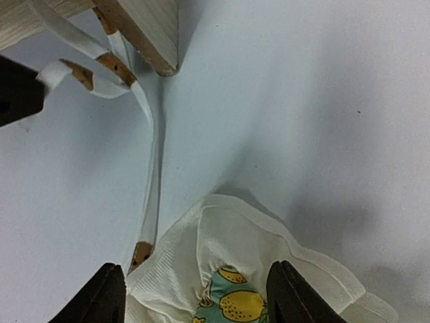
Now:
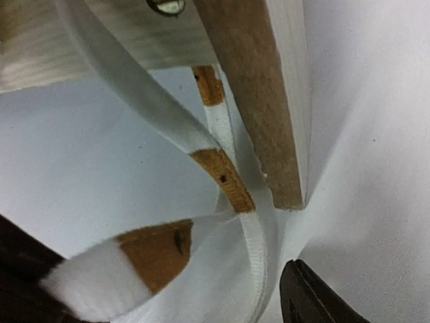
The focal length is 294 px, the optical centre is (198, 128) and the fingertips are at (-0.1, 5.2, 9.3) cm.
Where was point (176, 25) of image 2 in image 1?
out of view
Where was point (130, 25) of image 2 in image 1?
out of view
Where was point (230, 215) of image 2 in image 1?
[127, 88]
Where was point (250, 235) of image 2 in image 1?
[140, 97]
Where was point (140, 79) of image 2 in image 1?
[64, 23]
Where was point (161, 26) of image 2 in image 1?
out of view
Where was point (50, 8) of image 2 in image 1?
out of view
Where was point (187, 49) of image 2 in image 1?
[85, 1]
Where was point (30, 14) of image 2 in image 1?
[5, 6]
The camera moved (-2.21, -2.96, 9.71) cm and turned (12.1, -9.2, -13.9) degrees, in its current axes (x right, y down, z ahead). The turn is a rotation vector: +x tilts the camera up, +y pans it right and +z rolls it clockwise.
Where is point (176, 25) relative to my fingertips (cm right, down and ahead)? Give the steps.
Same point in image 1: out of view, so can't triangulate
Estimated depth: about 7.4 cm
Right of the camera = (x - centre x) * depth / focal length = (176 - 198) * 7.4 / 294 = -0.6 cm
Down from the camera = (y - centre y) * depth / focal length = (25 - 128) * 7.4 / 294 = -2.6 cm
Offset = (right, down, depth) - fingertips = (-0.6, -2.6, 7.4) - (-0.1, 5.2, 9.3) = (-0.5, -7.8, -1.9) cm
Between the fingers? no
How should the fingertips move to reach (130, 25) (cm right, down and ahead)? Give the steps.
Same point in image 1: out of view, so can't triangulate
Estimated depth: about 7.7 cm
Right of the camera: about -1.9 cm
Down from the camera: about -2.9 cm
Offset = (right, down, depth) - fingertips = (-1.9, -2.9, 7.7) - (-0.1, 5.2, 9.3) = (-1.8, -8.1, -1.6) cm
Between the fingers? no
